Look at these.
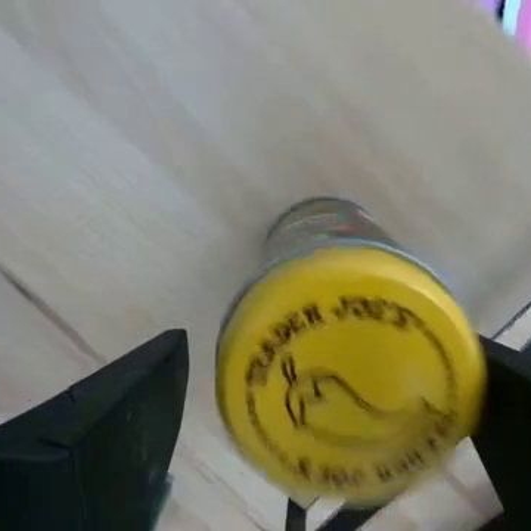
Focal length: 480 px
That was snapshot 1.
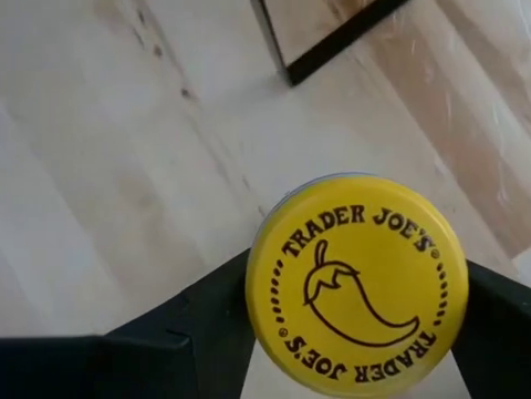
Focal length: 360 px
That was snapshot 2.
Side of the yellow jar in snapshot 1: right.
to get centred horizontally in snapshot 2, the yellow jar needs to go left.
